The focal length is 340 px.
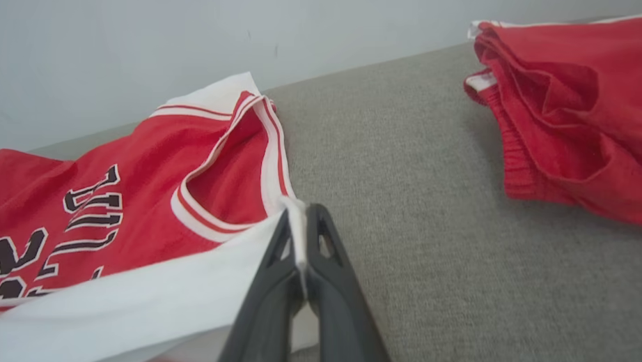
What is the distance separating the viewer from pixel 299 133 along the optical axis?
0.291m

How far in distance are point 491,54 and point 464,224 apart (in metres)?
0.101

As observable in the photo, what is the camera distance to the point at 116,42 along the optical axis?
559 mm

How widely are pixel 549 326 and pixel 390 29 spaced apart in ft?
1.550

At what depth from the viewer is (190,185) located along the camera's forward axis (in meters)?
0.248

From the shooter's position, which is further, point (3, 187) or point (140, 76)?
point (140, 76)

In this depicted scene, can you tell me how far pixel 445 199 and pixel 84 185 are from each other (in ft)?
0.942

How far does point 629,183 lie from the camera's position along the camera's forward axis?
13.1 cm

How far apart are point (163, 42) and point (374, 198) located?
499 millimetres

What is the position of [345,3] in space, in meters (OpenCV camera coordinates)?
(0.033, -0.248, 0.501)

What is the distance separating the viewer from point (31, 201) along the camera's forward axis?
0.284 metres

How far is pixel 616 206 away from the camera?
13.9 cm

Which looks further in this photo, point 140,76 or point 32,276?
point 140,76

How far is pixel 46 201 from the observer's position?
28.8 centimetres

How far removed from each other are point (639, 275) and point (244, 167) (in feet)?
0.767

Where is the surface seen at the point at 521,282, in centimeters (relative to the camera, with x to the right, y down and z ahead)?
(9.0, 4.6, 15.2)

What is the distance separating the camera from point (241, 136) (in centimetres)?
28.7

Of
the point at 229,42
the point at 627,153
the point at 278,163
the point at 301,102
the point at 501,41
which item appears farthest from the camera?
the point at 229,42

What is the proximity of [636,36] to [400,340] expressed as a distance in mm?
210

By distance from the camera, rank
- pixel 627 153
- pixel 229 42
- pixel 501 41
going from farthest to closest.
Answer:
pixel 229 42, pixel 501 41, pixel 627 153

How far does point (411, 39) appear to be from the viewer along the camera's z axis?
52.3cm

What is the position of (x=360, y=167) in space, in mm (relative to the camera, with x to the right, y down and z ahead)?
(26, -9, 236)
